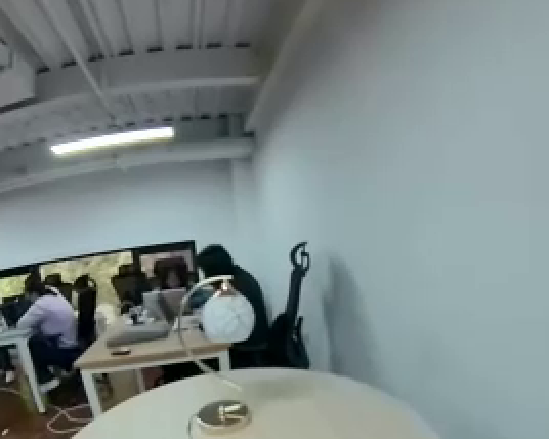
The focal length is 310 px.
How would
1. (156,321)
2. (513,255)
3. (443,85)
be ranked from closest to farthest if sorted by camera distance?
(513,255) → (443,85) → (156,321)

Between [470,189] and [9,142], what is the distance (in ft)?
14.638

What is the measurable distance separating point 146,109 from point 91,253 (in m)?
1.956

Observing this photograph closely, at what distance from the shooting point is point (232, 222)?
4.289 metres

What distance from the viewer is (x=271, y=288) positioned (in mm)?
3374

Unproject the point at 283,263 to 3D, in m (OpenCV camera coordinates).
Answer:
(0.089, 0.405, 2.921)

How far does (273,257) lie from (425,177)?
89.46 inches

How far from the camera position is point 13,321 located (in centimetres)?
212.4

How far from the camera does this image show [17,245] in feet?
11.697

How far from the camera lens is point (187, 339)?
1.438m

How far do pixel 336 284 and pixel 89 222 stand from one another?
349.8 centimetres

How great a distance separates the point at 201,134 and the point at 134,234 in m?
1.594

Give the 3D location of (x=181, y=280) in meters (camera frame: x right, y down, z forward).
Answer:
(-0.722, 0.443, 2.315)

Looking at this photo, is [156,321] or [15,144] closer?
[156,321]

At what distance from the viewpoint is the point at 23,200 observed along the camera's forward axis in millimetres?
3660

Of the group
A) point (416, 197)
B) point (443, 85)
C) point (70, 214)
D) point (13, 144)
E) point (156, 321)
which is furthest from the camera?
point (70, 214)

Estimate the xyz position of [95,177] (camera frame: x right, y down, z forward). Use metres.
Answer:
(-2.351, -0.676, 3.932)

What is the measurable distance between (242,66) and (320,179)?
1.386 metres

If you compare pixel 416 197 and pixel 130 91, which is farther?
pixel 130 91

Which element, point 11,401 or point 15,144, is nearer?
point 11,401

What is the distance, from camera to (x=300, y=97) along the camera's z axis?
2329 mm

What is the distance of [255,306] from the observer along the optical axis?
172.8 cm

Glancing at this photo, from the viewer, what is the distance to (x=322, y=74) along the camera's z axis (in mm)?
1938
